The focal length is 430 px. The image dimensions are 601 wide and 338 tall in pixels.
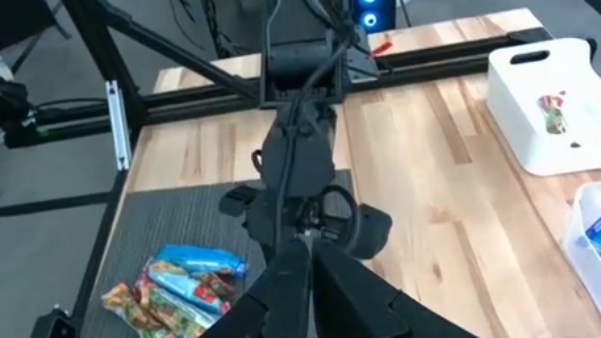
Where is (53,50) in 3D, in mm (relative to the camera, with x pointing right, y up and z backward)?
(-1773, 850, -2998)

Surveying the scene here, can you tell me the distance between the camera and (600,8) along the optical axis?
235.5 cm

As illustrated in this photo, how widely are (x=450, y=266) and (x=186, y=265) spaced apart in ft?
1.062

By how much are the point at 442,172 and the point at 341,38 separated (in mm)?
286

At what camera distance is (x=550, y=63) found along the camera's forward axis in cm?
66.7

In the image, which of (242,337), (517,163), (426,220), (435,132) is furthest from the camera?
(435,132)

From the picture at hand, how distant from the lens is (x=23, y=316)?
1.504 m

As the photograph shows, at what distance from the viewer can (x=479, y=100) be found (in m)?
0.712

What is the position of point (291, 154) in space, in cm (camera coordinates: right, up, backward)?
(-0.8, 1.2, -35.7)

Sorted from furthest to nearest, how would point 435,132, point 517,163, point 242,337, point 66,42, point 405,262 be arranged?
point 66,42 > point 435,132 > point 517,163 > point 405,262 > point 242,337

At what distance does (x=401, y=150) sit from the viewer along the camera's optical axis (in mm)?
657

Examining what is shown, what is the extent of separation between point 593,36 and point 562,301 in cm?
221.7

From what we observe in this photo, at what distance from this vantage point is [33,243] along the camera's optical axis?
175.5 centimetres

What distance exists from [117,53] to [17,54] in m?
3.017

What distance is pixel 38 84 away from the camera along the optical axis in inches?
106.15

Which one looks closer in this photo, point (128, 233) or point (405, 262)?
point (405, 262)

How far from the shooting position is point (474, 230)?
1.779 ft

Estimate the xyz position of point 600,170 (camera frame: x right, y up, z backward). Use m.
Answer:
(0.393, -0.002, -0.582)

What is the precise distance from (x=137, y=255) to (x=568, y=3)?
2.703 m

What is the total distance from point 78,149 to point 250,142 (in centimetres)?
182.2

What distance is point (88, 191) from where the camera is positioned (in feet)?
6.346

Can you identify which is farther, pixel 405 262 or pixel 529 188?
pixel 529 188

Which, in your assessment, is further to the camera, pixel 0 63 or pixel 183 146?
pixel 0 63
